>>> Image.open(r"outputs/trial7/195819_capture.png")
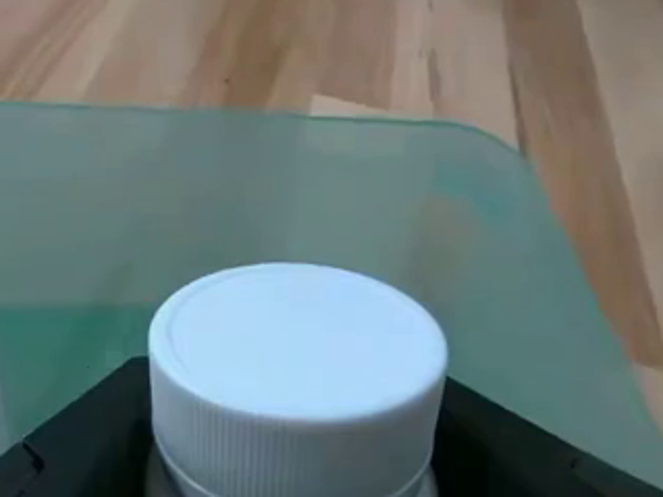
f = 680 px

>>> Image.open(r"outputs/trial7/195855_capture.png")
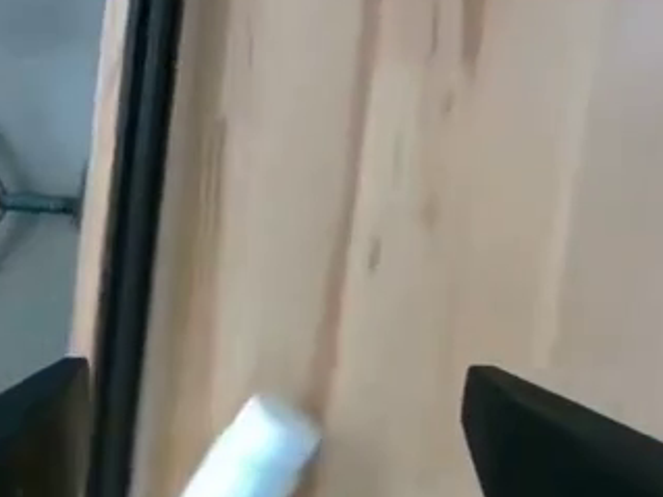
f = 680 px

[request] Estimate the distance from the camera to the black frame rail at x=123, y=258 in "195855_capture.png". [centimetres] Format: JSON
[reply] {"value_cm": 32.7}
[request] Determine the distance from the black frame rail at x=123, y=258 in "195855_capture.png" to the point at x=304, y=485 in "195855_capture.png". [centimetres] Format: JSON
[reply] {"value_cm": 14.1}
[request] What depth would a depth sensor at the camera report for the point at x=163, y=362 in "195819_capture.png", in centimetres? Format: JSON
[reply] {"value_cm": 7.3}
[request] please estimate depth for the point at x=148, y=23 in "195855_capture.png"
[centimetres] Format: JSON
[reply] {"value_cm": 33.1}
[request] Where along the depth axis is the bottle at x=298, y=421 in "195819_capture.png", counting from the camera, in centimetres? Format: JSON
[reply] {"value_cm": 6.8}
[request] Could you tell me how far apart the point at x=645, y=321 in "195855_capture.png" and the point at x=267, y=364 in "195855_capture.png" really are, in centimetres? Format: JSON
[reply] {"value_cm": 16.0}
